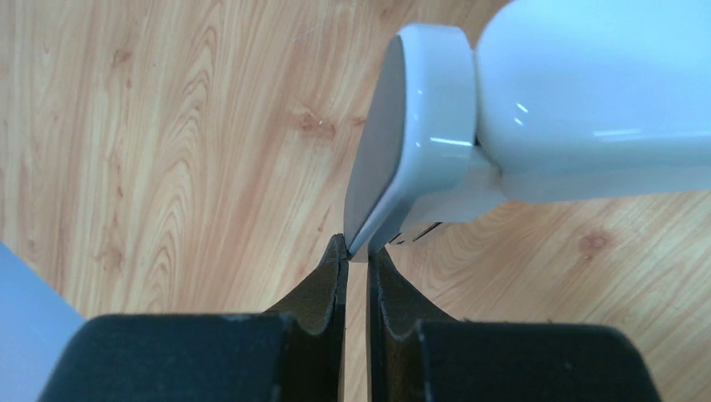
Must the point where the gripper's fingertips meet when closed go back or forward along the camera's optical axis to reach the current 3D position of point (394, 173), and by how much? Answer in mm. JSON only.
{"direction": "back", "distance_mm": 90}

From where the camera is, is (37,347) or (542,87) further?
(37,347)

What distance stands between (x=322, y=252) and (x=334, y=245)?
0.118 m

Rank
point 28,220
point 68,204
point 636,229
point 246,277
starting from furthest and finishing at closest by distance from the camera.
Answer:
1. point 28,220
2. point 68,204
3. point 246,277
4. point 636,229

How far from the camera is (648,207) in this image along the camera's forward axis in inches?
6.64

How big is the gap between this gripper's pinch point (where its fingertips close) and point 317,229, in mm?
101

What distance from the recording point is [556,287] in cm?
19.3

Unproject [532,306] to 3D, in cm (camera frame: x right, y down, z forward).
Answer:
(9.5, 5.6, 20.0)

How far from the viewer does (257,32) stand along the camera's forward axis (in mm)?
231

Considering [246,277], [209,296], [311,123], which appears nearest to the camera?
[311,123]

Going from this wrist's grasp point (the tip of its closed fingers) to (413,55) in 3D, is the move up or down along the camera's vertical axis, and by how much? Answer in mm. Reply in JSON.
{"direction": "up", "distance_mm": 40}

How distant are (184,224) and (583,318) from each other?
28.7cm

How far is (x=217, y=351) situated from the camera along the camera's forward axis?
31 millimetres

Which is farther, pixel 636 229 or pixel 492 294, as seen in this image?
pixel 492 294

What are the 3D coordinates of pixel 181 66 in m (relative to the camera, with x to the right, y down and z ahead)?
(-0.131, -0.100, 0.262)

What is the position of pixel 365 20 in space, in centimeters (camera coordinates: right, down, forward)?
(0.2, -10.3, 20.2)

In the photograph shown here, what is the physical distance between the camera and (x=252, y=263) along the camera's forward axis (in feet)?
0.905

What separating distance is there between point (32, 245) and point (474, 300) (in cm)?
47.6

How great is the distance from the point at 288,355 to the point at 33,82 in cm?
44.6

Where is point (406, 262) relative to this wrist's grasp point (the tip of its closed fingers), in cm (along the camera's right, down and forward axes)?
(2.9, 1.9, 7.5)

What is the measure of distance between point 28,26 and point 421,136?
1.420 ft

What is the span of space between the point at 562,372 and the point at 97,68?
37.8 cm

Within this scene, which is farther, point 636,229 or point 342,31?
point 342,31

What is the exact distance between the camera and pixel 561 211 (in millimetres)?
184

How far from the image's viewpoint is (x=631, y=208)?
17.1 cm

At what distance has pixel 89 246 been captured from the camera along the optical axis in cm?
35.9

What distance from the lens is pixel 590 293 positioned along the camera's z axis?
0.187 metres
